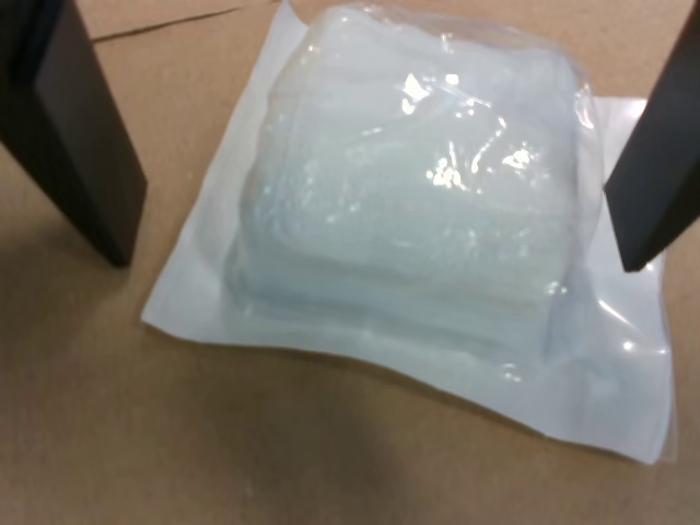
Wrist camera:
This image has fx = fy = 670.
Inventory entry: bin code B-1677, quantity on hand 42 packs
- Is it more than 6 in from the camera to the cotton packet @ <416, 208>?
- no
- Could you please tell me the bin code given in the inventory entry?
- The bin code is B-1677.
- How far away from the viewer does the spot at <546, 200> sit?
- approx. 4.0 in
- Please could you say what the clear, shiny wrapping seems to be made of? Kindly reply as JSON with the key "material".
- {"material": "plastic"}
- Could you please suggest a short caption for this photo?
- Sealed white packet between gripper fingers
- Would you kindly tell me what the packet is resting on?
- A brown, cardboard-like surface
- How far is the spot at <559, 173> from me, looking through this camera?
- approx. 4.1 in
- Does the spot at <555, 431> fall at a range of less than 2.4 in from the camera?
- no
